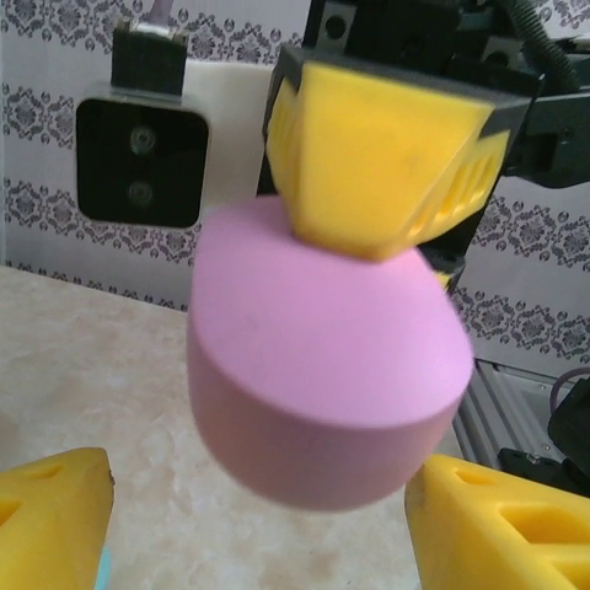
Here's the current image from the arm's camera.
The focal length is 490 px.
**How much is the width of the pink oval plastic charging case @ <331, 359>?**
Around 3.4 cm

